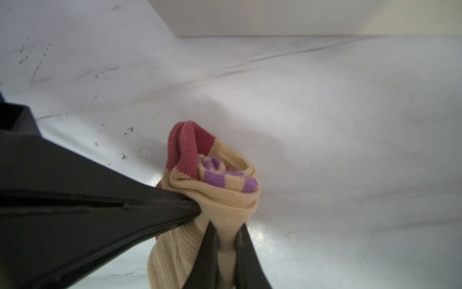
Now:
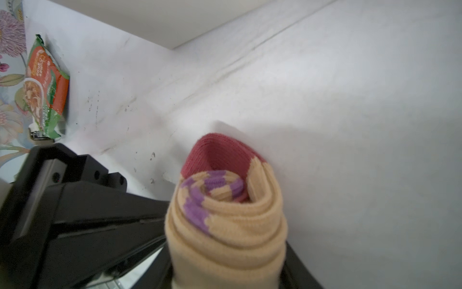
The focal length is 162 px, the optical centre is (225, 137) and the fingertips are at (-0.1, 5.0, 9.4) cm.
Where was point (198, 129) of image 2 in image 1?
[194, 111]
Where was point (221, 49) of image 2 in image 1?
[226, 53]
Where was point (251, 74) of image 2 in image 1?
[247, 78]
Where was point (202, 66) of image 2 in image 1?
[207, 60]
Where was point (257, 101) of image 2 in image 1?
[249, 98]
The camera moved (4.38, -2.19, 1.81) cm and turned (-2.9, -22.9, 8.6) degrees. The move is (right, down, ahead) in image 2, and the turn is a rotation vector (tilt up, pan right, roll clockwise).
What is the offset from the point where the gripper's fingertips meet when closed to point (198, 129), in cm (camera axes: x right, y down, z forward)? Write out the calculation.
Same point in image 1: (194, 111)
Lens distortion: small
With the camera's turn undone = (194, 111) rotated by (2.9, 22.9, -8.6) degrees = (255, 103)
Disparity in x = 255 - 198 = 57 px
Pixels from centre = 255 - 225 = 30 px
Depth = (focal length * move right - pixels from centre * move ahead) / disparity = (162 * 4.38 - 30 * 1.81) / 57 = (709.56 - 54.3) / 57 = 655.26 / 57 = 11.5 cm
Right of the camera = (x - centre x) * depth / focal length = (198 - 225) * 11.5 / 162 = -1.9 cm
Down from the camera = (y - centre y) * depth / focal length = (129 - 137) * 11.5 / 162 = -0.6 cm
From the fingertips = (right, down, depth) - fingertips = (-1.9, -0.6, 11.5) - (-0.1, 5.0, 9.4) = (-1.8, -5.6, 2.1) cm
Between the fingers? no
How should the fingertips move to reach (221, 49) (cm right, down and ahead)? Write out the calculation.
Same point in image 1: (226, 53)
Lens distortion: small
With the camera's turn undone = (226, 53) rotated by (2.9, 22.9, -8.6) degrees = (280, 31)
Disparity in x = 280 - 221 = 59 px
Pixels from centre = 280 - 225 = 55 px
Depth = (focal length * move right - pixels from centre * move ahead) / disparity = (162 * 4.38 - 55 * 1.81) / 59 = (709.56 - 99.55) / 59 = 610.01 / 59 = 10.3 cm
Right of the camera ≈ -0.3 cm
Down from the camera ≈ -5.2 cm
From the fingertips = (right, down, depth) - fingertips = (-0.3, -5.2, 10.3) - (-0.1, 5.0, 9.4) = (-0.2, -10.2, 0.9) cm
Between the fingers? no
